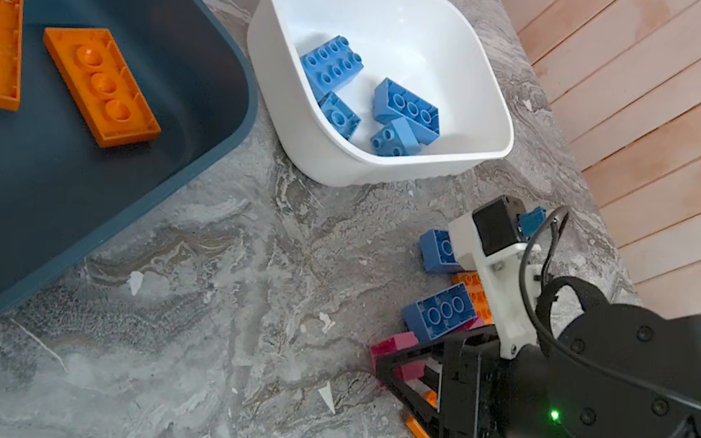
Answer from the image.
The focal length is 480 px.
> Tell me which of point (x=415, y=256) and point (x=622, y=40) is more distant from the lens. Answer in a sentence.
Out of point (x=415, y=256) and point (x=622, y=40), the one further from the camera is point (x=622, y=40).
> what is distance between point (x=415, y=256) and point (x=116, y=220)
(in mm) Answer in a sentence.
The Euclidean distance from point (x=415, y=256) to point (x=116, y=220) measures 246 mm.
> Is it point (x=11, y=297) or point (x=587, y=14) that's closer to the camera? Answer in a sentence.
Looking at point (x=11, y=297) and point (x=587, y=14), the camera sits closer to point (x=11, y=297).
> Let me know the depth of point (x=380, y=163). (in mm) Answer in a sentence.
The camera is separated from point (x=380, y=163) by 349 mm.
